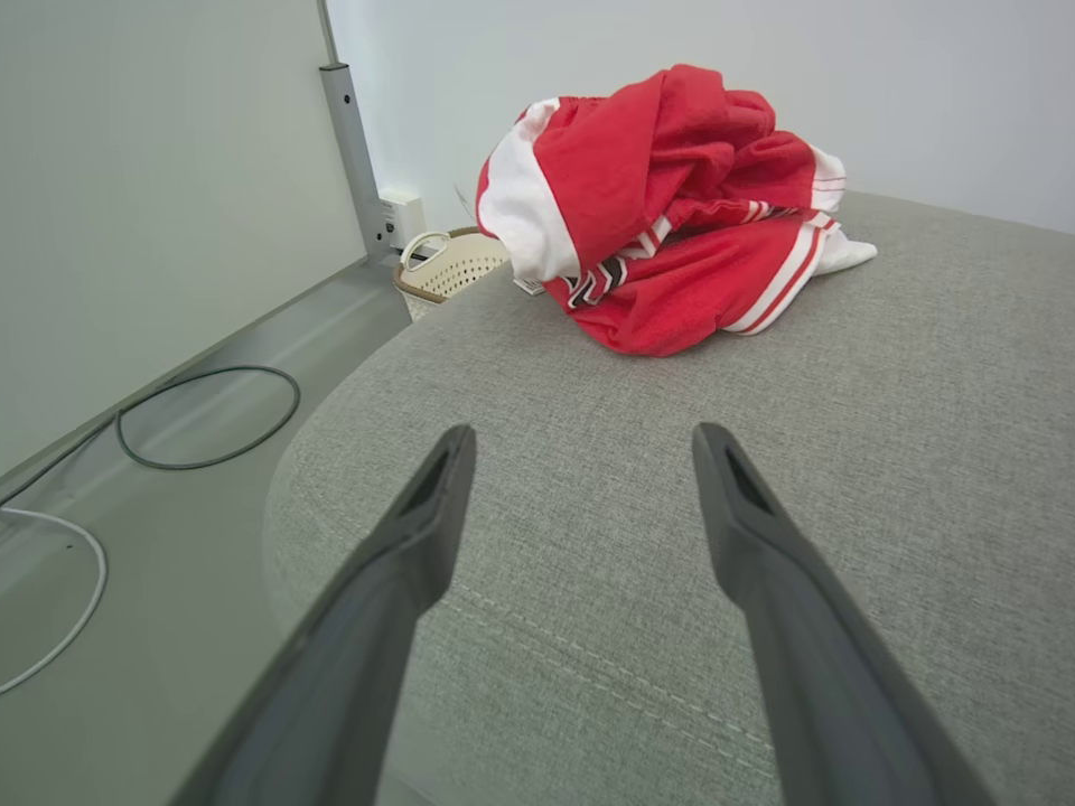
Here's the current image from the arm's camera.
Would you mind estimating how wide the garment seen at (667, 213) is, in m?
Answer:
0.117
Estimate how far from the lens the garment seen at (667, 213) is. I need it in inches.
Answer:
10.0
